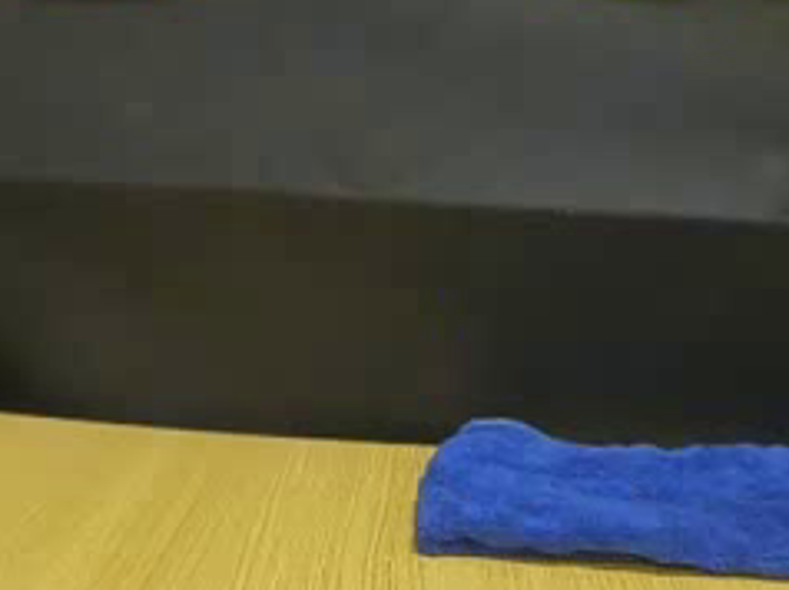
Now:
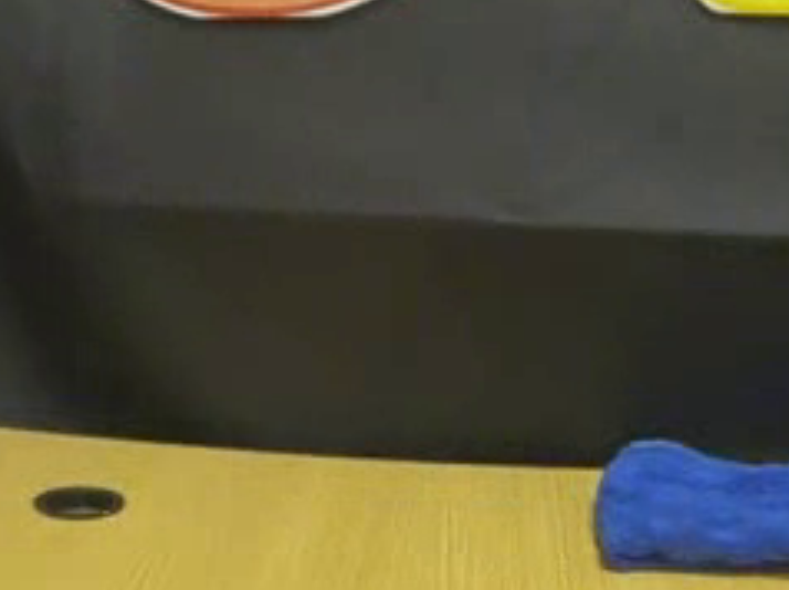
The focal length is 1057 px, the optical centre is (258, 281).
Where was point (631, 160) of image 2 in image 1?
[472, 135]
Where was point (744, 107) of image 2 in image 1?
[593, 82]
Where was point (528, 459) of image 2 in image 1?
[371, 435]
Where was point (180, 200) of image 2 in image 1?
[26, 175]
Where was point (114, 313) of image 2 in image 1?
out of view
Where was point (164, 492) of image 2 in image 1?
out of view
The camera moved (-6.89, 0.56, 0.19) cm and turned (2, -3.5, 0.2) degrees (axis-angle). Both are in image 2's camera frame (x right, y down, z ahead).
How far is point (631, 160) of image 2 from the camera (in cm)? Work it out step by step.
In image 1: (472, 135)
Lens distortion: too large to triangulate
Depth ≈ 68.5 cm
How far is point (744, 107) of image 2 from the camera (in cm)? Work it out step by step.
In image 1: (593, 82)
Lens distortion: too large to triangulate
Depth ≈ 65.9 cm
